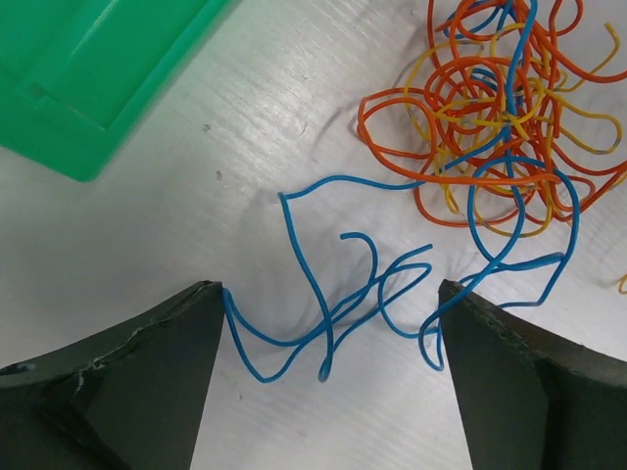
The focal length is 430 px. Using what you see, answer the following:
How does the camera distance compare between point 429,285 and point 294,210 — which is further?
point 429,285

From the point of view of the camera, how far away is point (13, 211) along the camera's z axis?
5.54 inches

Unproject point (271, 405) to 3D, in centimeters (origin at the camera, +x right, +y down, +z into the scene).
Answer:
(-1.7, 7.0, 17.4)

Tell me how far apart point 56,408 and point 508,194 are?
0.587 ft

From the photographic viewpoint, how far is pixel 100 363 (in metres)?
0.08

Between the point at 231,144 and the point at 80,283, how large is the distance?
0.07 m

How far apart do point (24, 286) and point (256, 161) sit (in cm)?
8.8

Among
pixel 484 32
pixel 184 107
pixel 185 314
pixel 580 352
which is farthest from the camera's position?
pixel 484 32

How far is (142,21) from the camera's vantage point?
10.5cm

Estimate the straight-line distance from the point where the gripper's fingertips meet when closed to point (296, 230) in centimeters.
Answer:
3.0

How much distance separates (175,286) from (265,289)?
0.109 feet

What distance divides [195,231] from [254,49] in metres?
0.07

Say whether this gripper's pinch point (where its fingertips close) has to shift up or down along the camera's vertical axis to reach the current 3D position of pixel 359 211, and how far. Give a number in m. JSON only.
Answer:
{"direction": "up", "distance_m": 0.029}

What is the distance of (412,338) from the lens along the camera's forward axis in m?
0.19

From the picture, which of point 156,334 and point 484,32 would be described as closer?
point 156,334

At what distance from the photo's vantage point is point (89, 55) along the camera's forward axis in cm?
10.0

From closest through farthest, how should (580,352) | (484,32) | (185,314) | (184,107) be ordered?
(580,352), (185,314), (184,107), (484,32)

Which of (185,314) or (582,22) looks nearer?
(185,314)

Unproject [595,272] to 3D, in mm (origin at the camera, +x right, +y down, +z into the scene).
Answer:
(145, 19, 211)

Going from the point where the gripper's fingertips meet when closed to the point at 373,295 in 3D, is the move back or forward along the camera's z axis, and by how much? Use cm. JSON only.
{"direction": "forward", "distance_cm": 3.0}

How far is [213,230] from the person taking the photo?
15.8 centimetres

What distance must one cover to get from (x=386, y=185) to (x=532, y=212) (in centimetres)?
7.7

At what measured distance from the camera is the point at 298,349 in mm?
174

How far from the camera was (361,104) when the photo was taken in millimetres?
163

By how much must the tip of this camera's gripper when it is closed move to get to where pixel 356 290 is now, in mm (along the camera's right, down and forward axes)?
(12, 3, 28)

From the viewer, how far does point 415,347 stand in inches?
7.42

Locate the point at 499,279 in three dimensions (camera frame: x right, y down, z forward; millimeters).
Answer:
(87, 21, 195)
